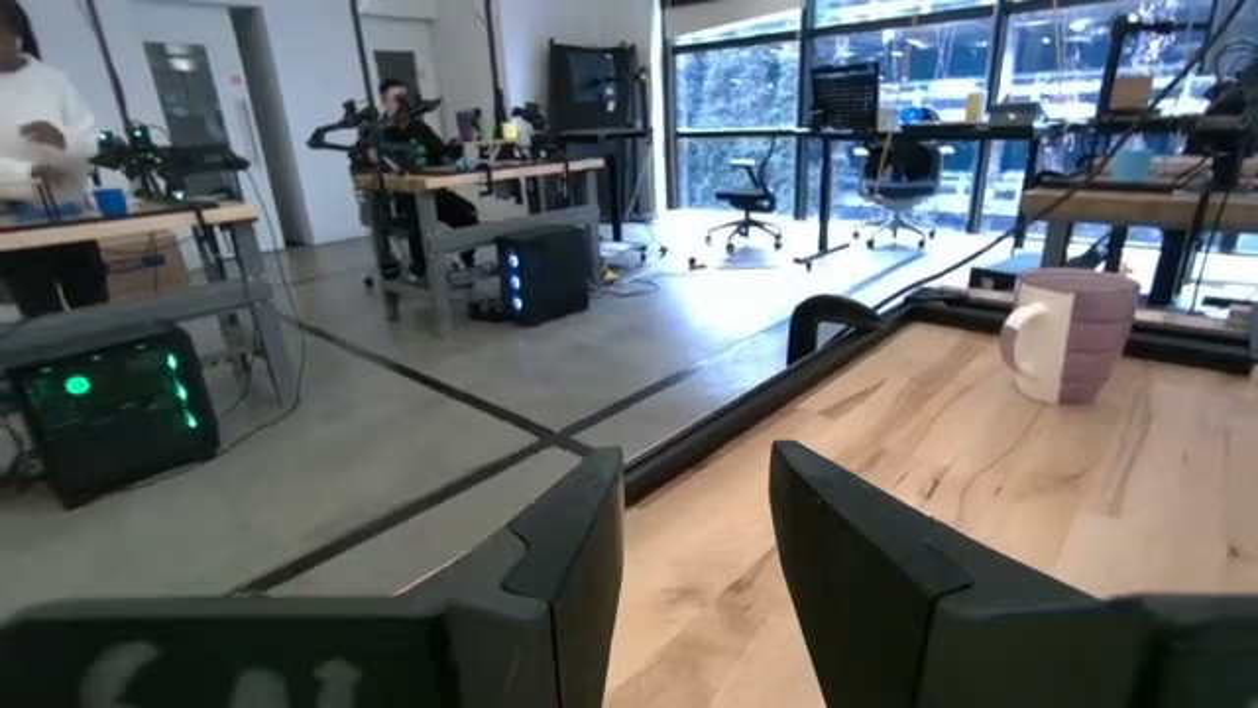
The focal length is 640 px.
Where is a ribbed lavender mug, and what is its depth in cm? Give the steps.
Location: (1068, 325)
Edges: (1044, 399), (1084, 272)
Size in the image = √((1084 - 1044)² + (399 - 272)²) = 133 px
Physical size ≈ 11.4 cm
Distance from the camera = focal length · physical size / size in the image = 640 · 11.4 / 133 = 54.9 cm
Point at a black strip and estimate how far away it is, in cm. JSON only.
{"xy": [382, 524], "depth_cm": 181.5}
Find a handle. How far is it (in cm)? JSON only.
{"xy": [1032, 311], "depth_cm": 51.9}
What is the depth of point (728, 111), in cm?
507.0
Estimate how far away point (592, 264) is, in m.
3.534
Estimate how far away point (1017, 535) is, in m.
0.385
